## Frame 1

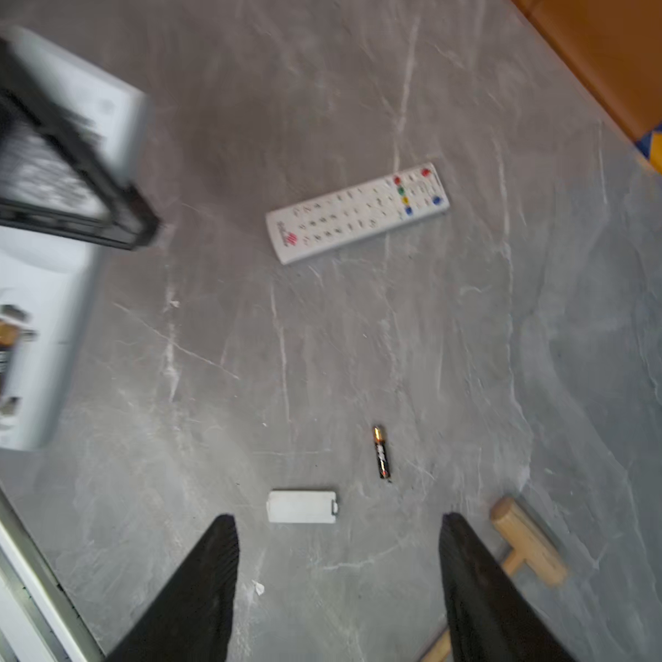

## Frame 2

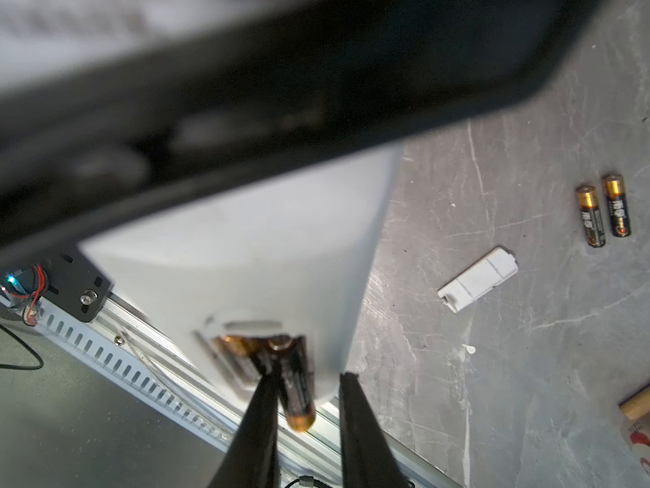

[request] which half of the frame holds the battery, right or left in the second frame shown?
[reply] right
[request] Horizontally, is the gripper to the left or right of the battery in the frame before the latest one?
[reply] right
